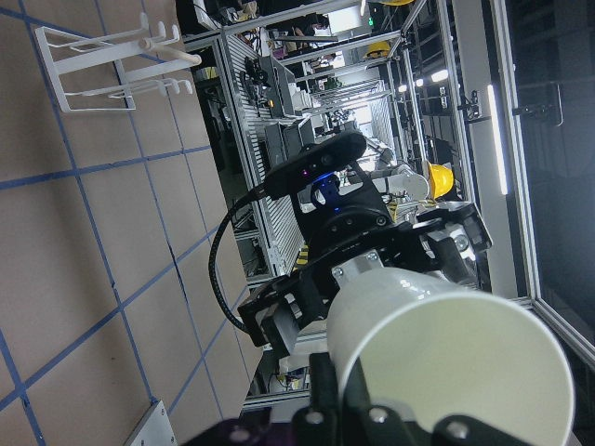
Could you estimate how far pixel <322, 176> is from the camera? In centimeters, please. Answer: The camera is 32.5 centimeters from pixel <322, 176>.
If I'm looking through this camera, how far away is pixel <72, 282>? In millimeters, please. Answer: That's 643 millimeters.
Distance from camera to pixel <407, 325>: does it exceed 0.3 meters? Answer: no
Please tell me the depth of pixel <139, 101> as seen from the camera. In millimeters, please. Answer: Pixel <139, 101> sits about 964 millimeters away.
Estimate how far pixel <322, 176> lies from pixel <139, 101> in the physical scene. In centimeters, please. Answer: 77.9 centimeters
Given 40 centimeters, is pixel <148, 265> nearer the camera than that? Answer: no
